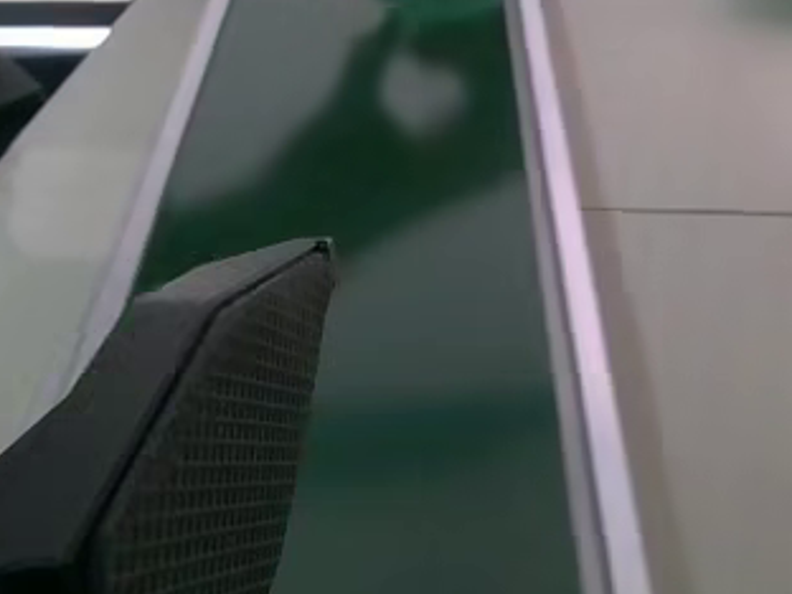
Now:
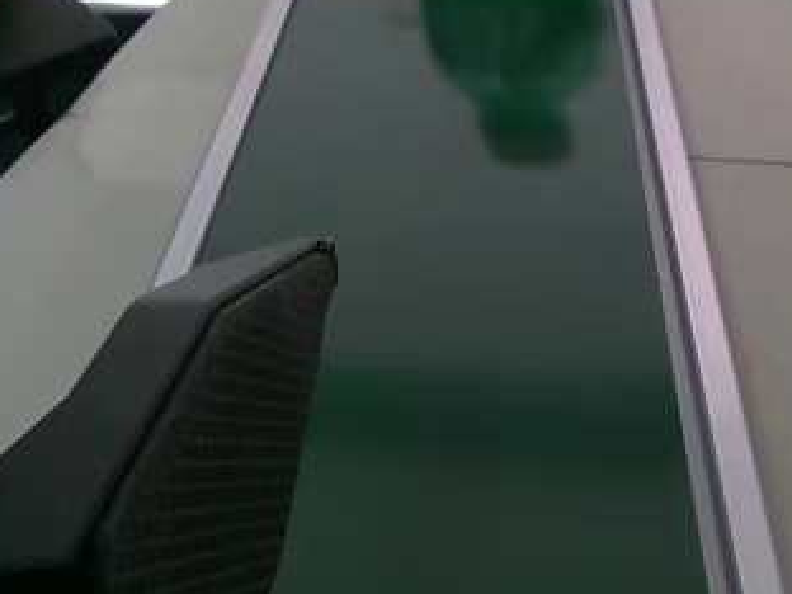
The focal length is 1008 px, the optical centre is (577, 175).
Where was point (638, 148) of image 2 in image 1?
[534, 225]
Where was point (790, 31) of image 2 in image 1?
[697, 76]
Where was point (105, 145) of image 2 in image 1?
[23, 218]
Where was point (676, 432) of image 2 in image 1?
[563, 512]
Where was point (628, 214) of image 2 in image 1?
[522, 293]
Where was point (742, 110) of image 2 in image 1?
[651, 157]
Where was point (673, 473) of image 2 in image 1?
[559, 553]
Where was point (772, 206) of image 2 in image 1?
[680, 254]
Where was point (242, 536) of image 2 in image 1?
on the gripper
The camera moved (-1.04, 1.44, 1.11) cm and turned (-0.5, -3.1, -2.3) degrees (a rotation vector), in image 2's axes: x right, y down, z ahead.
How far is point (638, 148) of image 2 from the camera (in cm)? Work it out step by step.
In image 1: (534, 225)
Lens distortion: small
Corrected for the turn = (534, 225) rotated by (0.5, 3.1, 2.3) degrees = (587, 215)
Disparity in y = 215 - 148 = 67 px
Pixels from centre = 215 - 175 = 40 px
Depth = (focal length * move down - pixels from centre * move ahead) / disparity = (1008 * 1.44 - 40 * 1.11) / 67 = (1451.52 - 44.4) / 67 = 1407.12 / 67 = 21.0 cm
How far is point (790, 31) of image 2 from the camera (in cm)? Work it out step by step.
In image 1: (697, 76)
Lens distortion: small
Corrected for the turn = (697, 76) rotated by (0.5, 3.1, 2.3) degrees = (757, 72)
Disparity in y = 72 - 31 = 41 px
Pixels from centre = 72 - 175 = -103 px
Depth = (focal length * move down - pixels from centre * move ahead) / disparity = (1008 * 1.44 - (-103) * 1.11) / 41 = (1451.52 - (-114.33)) / 41 = 1565.85 / 41 = 38.2 cm
